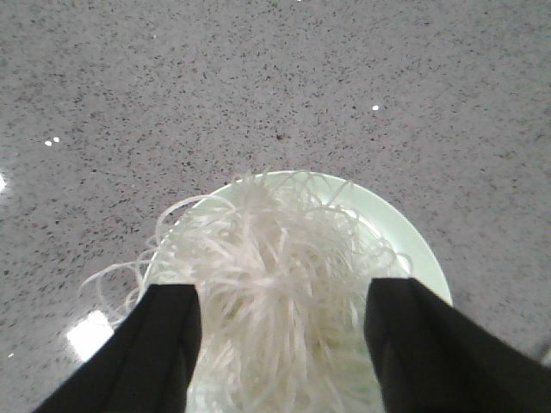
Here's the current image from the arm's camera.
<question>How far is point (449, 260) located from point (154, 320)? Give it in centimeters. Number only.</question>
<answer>22.7</answer>
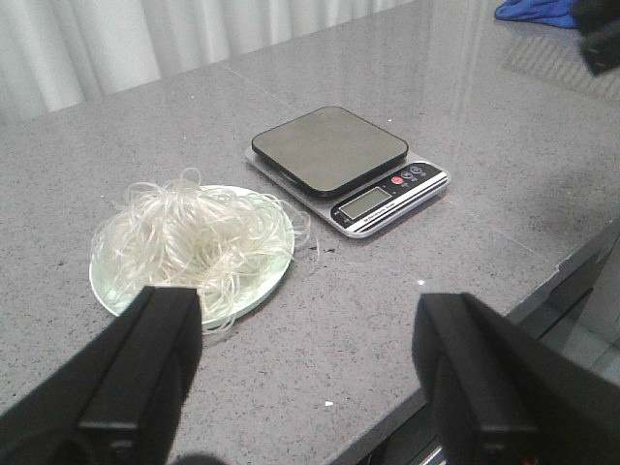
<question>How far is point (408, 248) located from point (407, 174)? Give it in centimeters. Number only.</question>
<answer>9.3</answer>
